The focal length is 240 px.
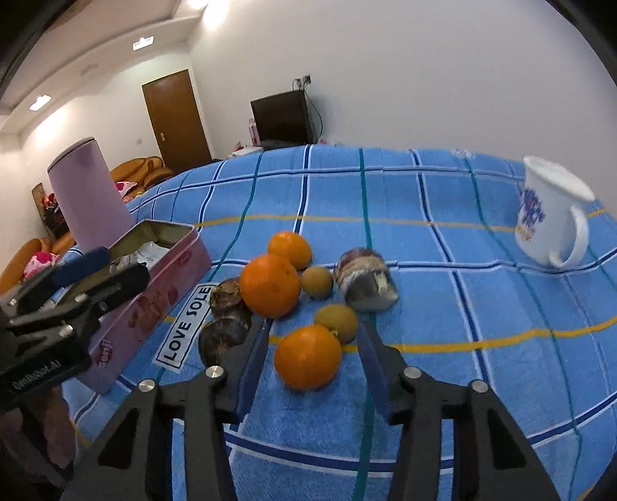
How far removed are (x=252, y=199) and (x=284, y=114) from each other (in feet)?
5.463

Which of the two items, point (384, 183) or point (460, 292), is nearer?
point (460, 292)

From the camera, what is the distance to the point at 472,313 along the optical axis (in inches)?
5.77

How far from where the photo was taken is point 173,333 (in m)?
0.176

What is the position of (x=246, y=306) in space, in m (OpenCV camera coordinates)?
(-0.051, 0.031, 0.177)

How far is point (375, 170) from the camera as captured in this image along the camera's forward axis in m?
0.281

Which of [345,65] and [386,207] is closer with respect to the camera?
[386,207]

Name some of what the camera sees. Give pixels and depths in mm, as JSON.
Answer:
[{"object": "pink tin", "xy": [154, 297], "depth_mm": 183}, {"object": "cloth-covered desk", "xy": [424, 216], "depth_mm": 256}]

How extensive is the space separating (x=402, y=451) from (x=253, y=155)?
398mm

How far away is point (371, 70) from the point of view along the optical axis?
38.56 inches

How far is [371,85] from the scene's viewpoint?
1050 mm

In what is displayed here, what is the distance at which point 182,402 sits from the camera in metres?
0.062

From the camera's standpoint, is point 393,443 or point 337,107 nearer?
point 393,443

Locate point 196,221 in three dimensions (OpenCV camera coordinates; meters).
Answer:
(-0.171, -0.066, 0.320)

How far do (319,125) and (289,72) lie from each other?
1.863 ft

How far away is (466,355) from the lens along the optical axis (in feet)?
0.410

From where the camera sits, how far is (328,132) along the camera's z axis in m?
1.527

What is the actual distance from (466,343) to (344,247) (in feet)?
0.470
